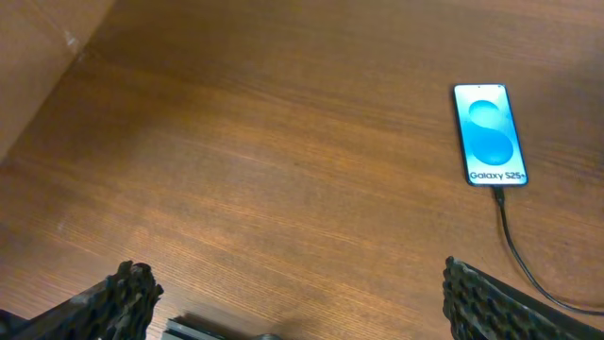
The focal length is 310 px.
Operator: how far is the hand from the phone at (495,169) at the finger tips
Robot: 16.0 inches.
